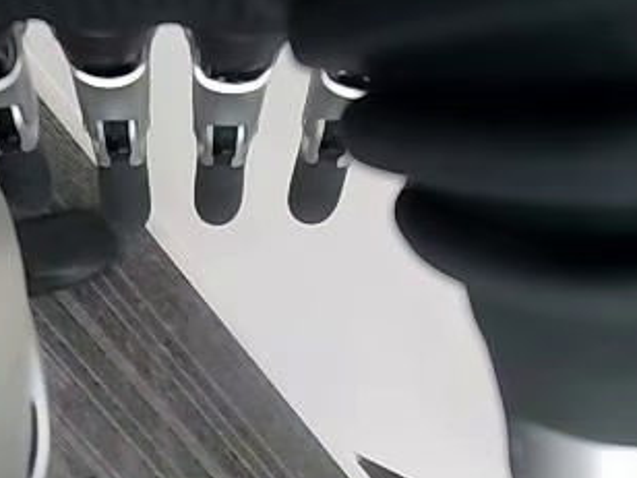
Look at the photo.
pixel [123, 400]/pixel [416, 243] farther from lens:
pixel [123, 400]
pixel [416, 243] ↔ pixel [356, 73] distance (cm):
2
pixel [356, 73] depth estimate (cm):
7
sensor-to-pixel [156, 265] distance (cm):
60
